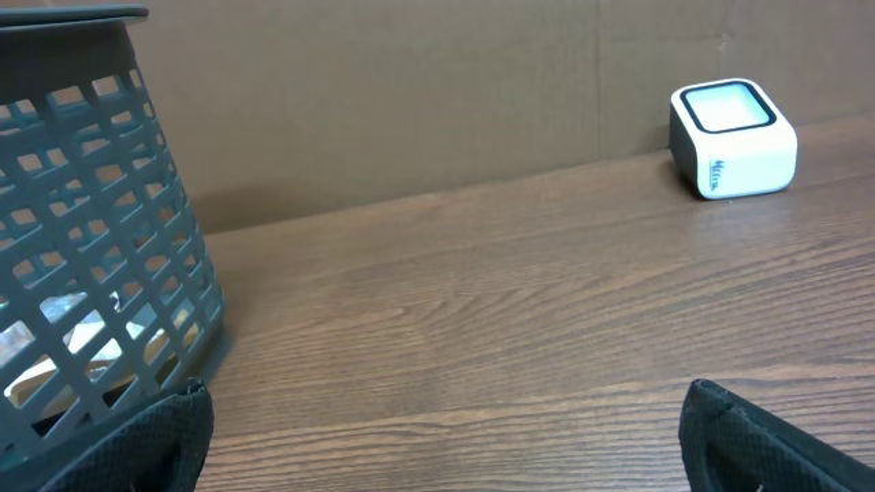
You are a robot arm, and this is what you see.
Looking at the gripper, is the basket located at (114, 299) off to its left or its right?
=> left
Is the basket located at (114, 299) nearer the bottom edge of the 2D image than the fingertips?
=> no
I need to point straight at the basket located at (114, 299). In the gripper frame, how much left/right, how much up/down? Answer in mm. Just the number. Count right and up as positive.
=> (-206, -81)
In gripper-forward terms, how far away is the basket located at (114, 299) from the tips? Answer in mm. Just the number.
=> 164
